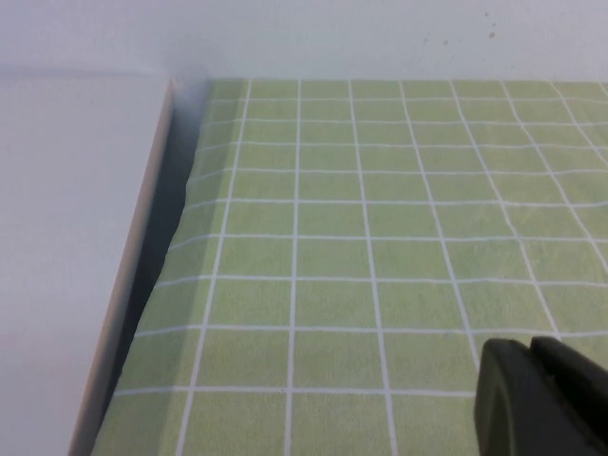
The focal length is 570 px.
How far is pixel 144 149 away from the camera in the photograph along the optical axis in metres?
0.481

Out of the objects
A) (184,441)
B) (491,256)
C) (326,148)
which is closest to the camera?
(184,441)

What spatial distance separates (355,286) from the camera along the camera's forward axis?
0.355 meters

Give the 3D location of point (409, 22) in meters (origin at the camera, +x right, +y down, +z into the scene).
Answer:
(0.104, -0.203, 0.549)

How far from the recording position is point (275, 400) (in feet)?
0.951

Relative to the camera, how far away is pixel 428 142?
494mm

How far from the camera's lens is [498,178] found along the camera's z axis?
45.1cm

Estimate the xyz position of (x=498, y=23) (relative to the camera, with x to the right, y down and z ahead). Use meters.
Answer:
(0.188, -0.202, 0.550)

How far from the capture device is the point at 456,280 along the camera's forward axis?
360 mm

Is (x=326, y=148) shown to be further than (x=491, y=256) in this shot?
Yes

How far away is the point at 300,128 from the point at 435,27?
171 millimetres

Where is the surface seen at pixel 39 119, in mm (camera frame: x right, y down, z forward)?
(-233, -105, 518)

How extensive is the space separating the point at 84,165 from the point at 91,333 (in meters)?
0.182

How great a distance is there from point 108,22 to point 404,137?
0.301m

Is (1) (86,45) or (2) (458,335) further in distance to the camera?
(1) (86,45)

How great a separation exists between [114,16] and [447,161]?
1.111ft

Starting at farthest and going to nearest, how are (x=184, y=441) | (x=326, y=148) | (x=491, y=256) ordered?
(x=326, y=148)
(x=491, y=256)
(x=184, y=441)

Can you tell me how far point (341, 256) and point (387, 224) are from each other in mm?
49

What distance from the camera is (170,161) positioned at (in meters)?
0.646

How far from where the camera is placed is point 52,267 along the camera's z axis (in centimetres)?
36.8

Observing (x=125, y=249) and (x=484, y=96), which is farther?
(x=484, y=96)

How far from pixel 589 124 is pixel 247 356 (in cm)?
39.3

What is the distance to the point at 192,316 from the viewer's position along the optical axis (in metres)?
0.333
